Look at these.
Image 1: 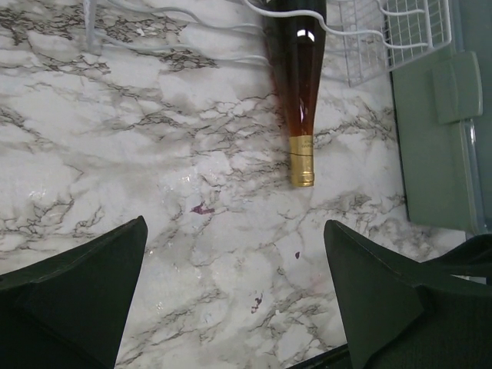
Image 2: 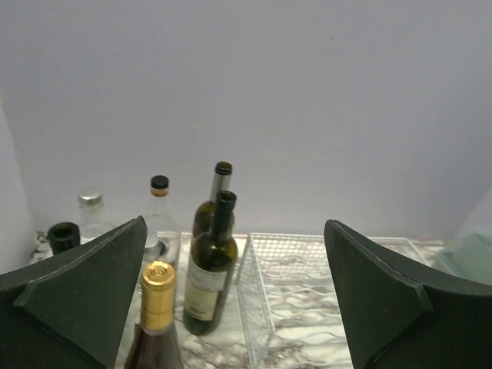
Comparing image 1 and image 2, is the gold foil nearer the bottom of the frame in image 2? yes
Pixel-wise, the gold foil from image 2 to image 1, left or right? right
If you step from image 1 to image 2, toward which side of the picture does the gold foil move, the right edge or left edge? left edge
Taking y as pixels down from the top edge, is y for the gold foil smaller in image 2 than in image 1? no
